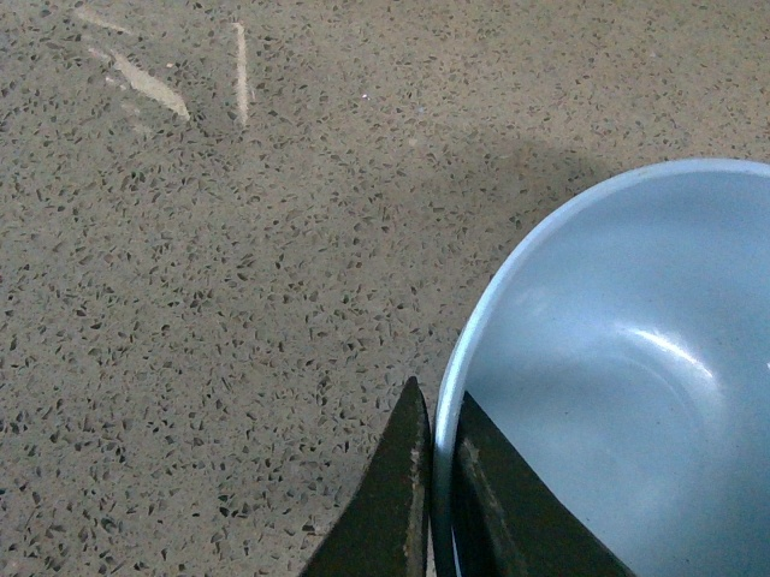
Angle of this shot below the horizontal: 69°
